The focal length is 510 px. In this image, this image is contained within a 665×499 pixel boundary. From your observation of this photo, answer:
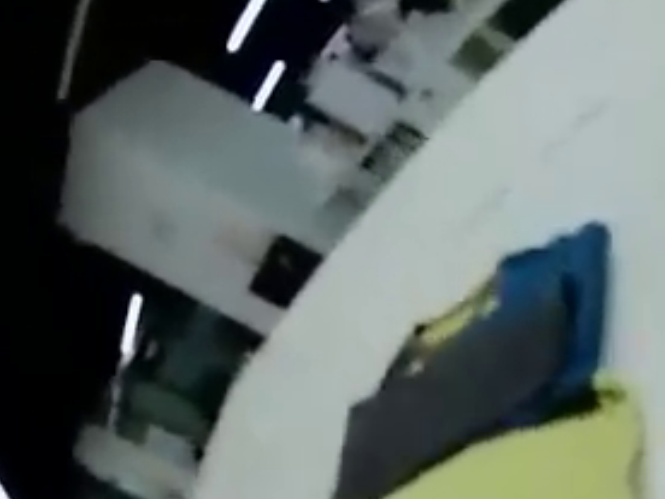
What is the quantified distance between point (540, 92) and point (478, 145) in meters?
0.147

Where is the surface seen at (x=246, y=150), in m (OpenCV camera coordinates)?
(-0.573, -0.686, 3.350)

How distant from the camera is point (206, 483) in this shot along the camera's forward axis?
4.606 feet

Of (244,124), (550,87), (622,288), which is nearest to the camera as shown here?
(622,288)

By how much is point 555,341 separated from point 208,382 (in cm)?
597.7

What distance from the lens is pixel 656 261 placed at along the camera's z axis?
0.270 m

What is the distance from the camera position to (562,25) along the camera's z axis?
0.816m

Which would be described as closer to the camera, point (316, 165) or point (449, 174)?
point (449, 174)

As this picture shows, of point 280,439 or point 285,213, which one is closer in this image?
point 280,439

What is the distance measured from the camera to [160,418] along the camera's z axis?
592.5 centimetres

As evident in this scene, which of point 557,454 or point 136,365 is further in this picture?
point 136,365

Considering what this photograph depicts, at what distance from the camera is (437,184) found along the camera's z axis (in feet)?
2.852

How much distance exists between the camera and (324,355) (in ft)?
2.912

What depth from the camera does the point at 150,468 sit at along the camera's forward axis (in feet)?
18.561

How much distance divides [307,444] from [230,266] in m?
2.667

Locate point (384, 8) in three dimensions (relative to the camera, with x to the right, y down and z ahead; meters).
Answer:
(0.379, -2.298, 4.347)

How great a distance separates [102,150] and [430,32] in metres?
2.053

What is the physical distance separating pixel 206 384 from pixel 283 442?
17.696ft

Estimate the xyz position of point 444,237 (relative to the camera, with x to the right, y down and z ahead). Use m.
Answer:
(0.146, -0.019, 0.664)

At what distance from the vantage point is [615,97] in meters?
0.455

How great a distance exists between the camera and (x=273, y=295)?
3.068 m

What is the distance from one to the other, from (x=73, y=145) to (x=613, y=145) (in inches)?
132.82

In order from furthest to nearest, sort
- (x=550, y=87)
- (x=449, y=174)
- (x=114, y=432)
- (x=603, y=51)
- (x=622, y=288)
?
(x=114, y=432)
(x=449, y=174)
(x=550, y=87)
(x=603, y=51)
(x=622, y=288)
